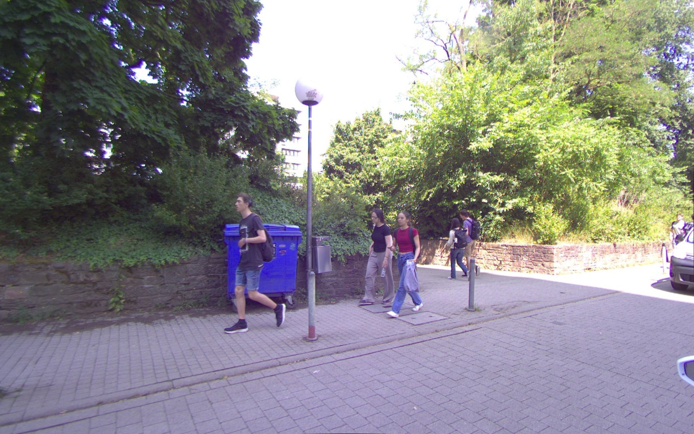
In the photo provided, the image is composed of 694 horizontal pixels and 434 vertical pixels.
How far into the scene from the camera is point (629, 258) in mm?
13118

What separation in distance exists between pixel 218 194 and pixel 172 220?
90cm

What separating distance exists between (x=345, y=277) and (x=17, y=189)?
17.4ft

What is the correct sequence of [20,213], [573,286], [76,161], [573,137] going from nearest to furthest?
1. [20,213]
2. [76,161]
3. [573,286]
4. [573,137]

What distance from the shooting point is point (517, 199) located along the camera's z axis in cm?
1151

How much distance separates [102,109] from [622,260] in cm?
1559

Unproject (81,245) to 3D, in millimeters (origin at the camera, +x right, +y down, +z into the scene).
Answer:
(-4284, 394, 5683)

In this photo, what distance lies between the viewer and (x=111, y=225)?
628 centimetres

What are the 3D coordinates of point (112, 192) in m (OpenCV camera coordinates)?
(-4.32, -0.48, 6.48)

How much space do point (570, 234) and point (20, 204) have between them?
13.2 m

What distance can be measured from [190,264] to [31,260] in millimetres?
2109

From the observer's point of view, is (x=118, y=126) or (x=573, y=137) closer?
(x=118, y=126)

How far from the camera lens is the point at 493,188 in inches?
485

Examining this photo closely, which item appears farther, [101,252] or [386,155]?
[386,155]

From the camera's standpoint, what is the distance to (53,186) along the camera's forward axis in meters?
5.66

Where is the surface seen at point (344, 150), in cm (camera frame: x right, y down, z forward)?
(-29, -353, 1890)

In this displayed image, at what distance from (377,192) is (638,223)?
10491 mm

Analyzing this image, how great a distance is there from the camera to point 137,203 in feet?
23.0

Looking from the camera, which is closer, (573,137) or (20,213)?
(20,213)

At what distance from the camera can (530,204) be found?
1128 centimetres

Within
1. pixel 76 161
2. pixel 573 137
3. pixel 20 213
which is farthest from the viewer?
pixel 573 137

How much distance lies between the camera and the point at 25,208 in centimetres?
516

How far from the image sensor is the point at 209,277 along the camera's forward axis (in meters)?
6.04
